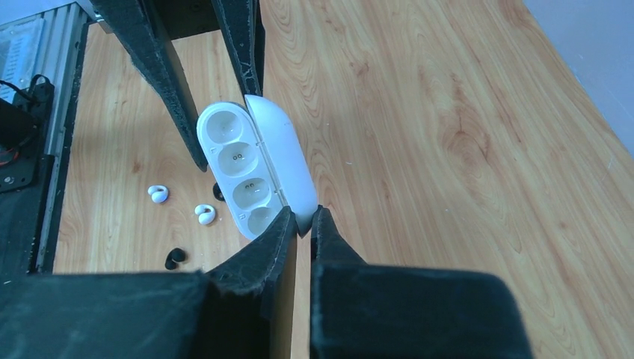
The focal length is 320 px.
Question: The white pill-shaped plastic charging case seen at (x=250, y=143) is on the left or the right of the end effector? Return JSON.
Answer: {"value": "left"}

Question: please estimate depth for the white earbud seen at (x=157, y=191)
I need it in mm. Return JSON.
Answer: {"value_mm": 429}

Question: Give the lateral move that would center the gripper on the white earbud seen at (x=157, y=191). I need it in mm. Return JSON. Use signs: + is right.
Answer: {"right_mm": -205}

